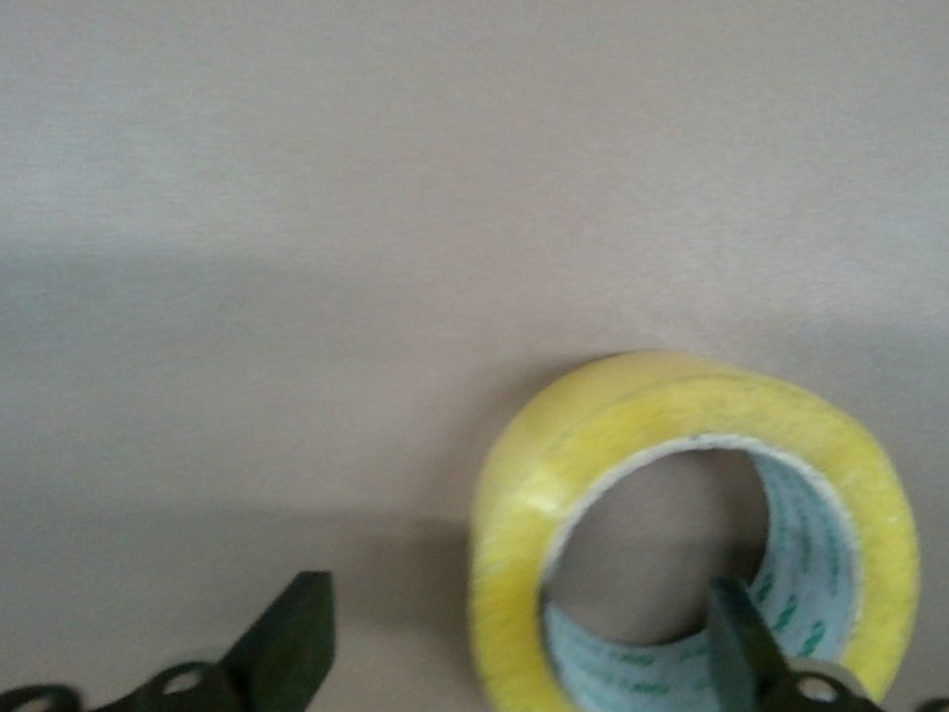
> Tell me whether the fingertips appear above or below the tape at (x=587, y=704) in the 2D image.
Above
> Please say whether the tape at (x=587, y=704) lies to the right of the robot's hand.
Yes
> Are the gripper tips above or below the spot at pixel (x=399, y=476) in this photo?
Below
